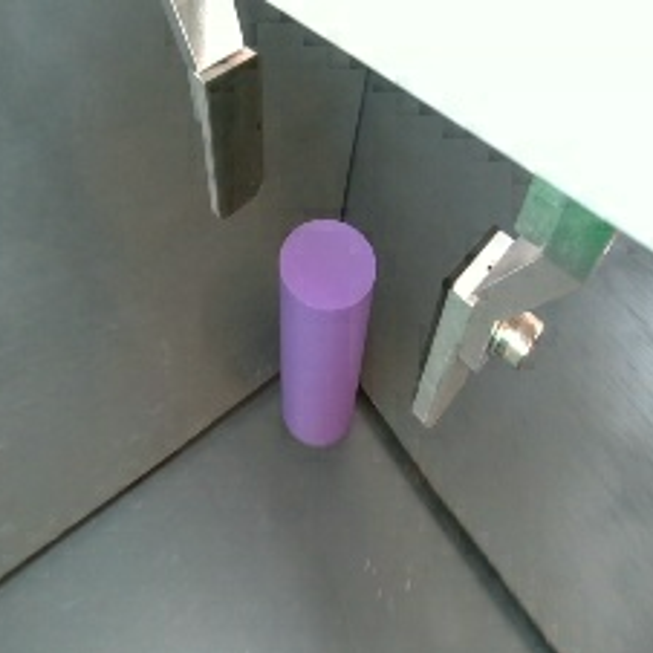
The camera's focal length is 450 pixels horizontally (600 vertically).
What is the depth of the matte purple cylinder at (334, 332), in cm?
24.1
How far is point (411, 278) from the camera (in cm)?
29.2
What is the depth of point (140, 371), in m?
0.272
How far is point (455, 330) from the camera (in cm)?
11.3
